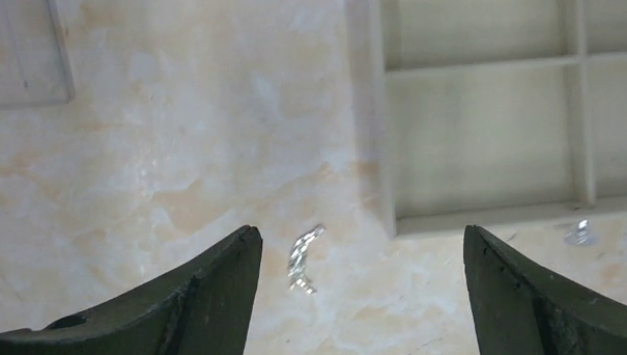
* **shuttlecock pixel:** not in the image
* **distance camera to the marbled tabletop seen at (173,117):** 9.9 inches
